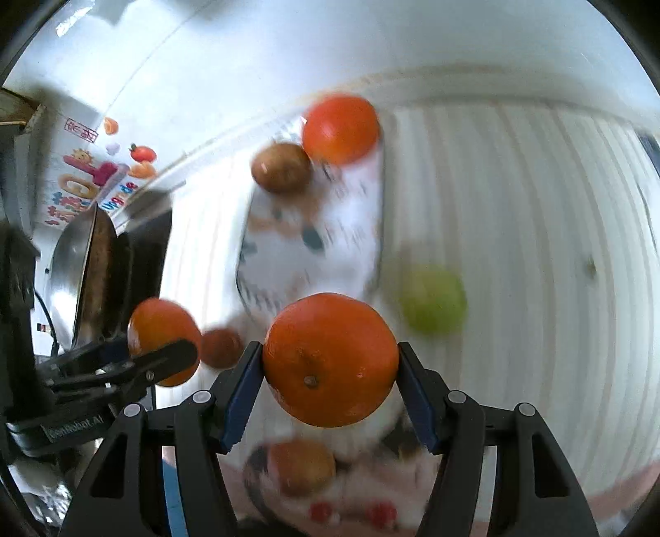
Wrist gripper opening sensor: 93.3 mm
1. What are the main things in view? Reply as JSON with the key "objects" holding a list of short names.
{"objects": ["orange citrus fruits", "brown roundish fruit", "green round fruit", "patterned board", "striped tabletop", "black gripper", "metal pan", "colourful stickers"]}
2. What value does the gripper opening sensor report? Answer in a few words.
93.3 mm
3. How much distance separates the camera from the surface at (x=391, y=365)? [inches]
4.0
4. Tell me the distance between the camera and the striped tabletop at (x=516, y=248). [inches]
7.5
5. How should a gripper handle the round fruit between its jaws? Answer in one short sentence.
Hold it with gentle, even pressure so the skin isn't bruised or split.
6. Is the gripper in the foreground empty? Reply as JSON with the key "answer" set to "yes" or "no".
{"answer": "no"}
